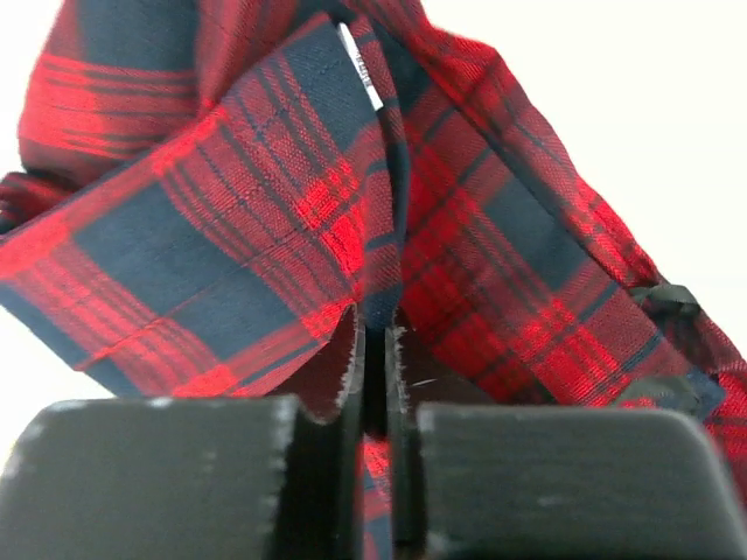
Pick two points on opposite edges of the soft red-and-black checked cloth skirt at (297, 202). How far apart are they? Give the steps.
True size ≈ 25.3 cm
Endpoints: (22, 158), (649, 259)
Size in the image = √((649 − 22)² + (259 − 158)²) = 635 px
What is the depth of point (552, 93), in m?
0.17
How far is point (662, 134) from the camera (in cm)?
15.5
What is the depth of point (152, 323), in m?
0.18
